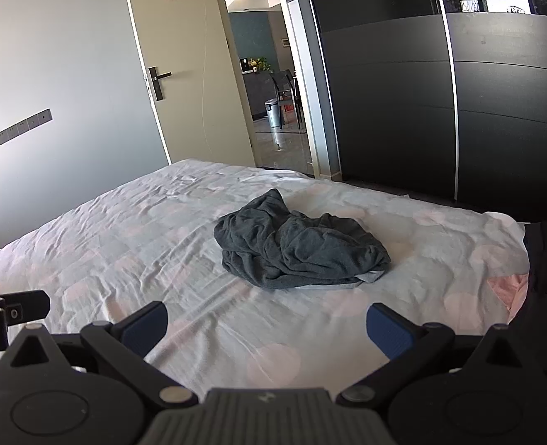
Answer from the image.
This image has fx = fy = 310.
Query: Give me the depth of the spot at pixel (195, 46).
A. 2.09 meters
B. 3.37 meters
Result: A
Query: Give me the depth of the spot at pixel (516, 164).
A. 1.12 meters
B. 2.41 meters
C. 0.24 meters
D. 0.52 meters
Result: A
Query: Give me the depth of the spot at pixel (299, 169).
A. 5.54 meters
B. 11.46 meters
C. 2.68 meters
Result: C
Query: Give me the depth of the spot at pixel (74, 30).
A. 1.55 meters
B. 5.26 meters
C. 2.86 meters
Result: A
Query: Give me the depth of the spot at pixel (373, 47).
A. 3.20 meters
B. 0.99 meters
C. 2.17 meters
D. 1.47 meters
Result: D
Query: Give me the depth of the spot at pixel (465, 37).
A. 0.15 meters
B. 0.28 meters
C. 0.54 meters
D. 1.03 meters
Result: D
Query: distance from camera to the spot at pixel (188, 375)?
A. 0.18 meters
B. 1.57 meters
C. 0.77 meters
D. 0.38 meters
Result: D
